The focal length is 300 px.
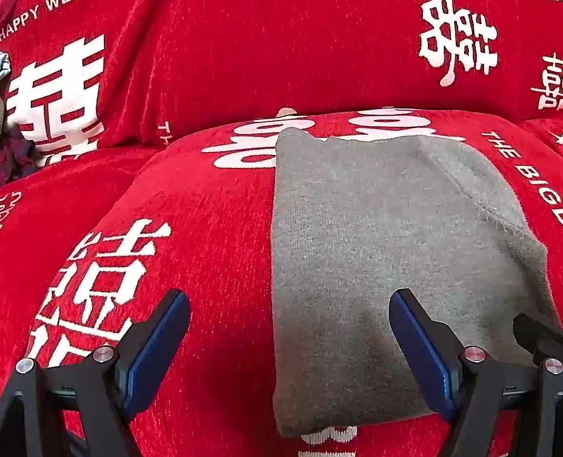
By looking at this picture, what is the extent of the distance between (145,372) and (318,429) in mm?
98

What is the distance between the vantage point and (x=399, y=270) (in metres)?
0.171

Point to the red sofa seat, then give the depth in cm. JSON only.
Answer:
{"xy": [198, 220], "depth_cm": 30.0}

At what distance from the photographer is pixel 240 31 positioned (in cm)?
43.1

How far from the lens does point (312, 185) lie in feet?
0.798

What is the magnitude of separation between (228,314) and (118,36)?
0.575 meters

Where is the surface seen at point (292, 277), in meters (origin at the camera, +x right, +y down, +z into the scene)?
(0.007, 0.030, 0.181)

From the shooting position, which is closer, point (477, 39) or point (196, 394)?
point (196, 394)

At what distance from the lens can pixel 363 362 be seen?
13.5cm

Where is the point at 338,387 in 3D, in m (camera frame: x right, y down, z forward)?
(0.027, 0.077, 0.130)

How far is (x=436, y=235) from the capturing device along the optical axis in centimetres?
18.7

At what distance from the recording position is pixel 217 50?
1.475 feet

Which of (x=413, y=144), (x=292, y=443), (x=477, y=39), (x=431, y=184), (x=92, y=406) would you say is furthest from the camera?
(x=477, y=39)

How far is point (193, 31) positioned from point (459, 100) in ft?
1.706

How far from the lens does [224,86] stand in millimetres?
489

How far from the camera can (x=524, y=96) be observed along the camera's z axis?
45.8 cm

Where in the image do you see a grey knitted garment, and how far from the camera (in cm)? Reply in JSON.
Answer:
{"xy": [384, 259], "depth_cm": 17.8}

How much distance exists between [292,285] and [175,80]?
0.479m

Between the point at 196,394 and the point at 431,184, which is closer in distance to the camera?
the point at 196,394
